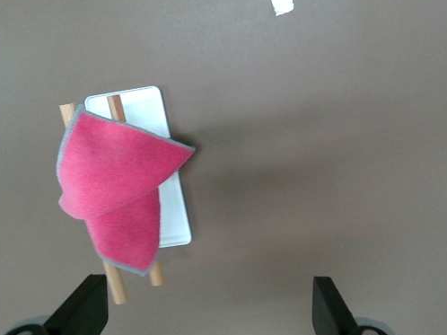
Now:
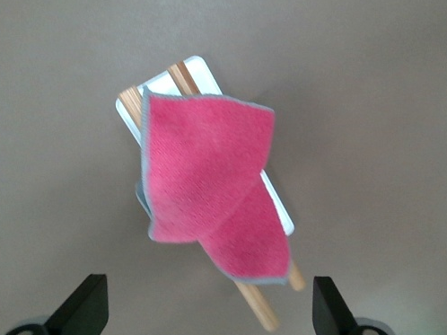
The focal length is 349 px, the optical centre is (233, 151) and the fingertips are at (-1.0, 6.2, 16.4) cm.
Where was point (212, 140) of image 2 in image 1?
[114, 157]
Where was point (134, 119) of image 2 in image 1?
[64, 124]
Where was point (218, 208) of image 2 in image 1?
[101, 204]
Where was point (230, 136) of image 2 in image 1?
[131, 159]
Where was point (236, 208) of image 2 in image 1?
[116, 209]
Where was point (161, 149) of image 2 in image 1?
[73, 151]
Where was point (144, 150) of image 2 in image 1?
[62, 147]
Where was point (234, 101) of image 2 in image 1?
[149, 134]
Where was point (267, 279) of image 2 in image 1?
[128, 267]
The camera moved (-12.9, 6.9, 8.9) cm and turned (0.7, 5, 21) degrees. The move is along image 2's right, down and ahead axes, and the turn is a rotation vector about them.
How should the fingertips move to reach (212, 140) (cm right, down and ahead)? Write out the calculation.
Match in image 1: (114, 157)
Lens distortion: small
Without the rotation = (114, 157) rotated by (-0.7, -5, -21) degrees = (91, 211)
Shift in x = 91 − 212 = -121 px
Pixels from centre = 91 − 233 = -142 px
Depth = (focal length × move right − pixels from centre × move ahead) ÷ shift = (349 × (-12.9) − (-142) × 8.9) ÷ (-121) = (-4502.1 − (-1263.8)) ÷ (-121) = -3238.3 ÷ (-121) = 26.8 cm
Right of the camera = (x − centre x) × depth ÷ focal length = (212 − 233) × 26.8 ÷ 349 = -1.6 cm
Down from the camera = (y − centre y) × depth ÷ focal length = (140 − 151) × 26.8 ÷ 349 = -0.8 cm
From the fingertips = (right, down, depth) − fingertips = (-1.6, -0.8, 26.8) − (-1.0, 6.2, 16.4) = (-0.6, -7.0, 10.4) cm
Between the fingers? no
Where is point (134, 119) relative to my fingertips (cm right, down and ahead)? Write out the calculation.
Match in image 1: (64, 124)
Lens distortion: small
Without the rotation = (64, 124) rotated by (-0.7, -5, -21) degrees = (28, 198)
Shift in x = 28 − 134 = -106 px
Pixels from centre = 28 − 233 = -205 px
Depth = (focal length × move right − pixels from centre × move ahead) ÷ shift = (349 × (-12.9) − (-205) × 8.9) ÷ (-106) = (-4502.1 − (-1824.5)) ÷ (-106) = -2677.6 ÷ (-106) = 25.3 cm
Right of the camera = (x − centre x) × depth ÷ focal length = (134 − 233) × 25.3 ÷ 349 = -7.2 cm
Down from the camera = (y − centre y) × depth ÷ focal length = (119 − 151) × 25.3 ÷ 349 = -2.3 cm
From the fingertips = (right, down, depth) − fingertips = (-7.2, -2.3, 25.3) − (-1.0, 6.2, 16.4) = (-6.2, -8.5, 8.9) cm
Between the fingers? no
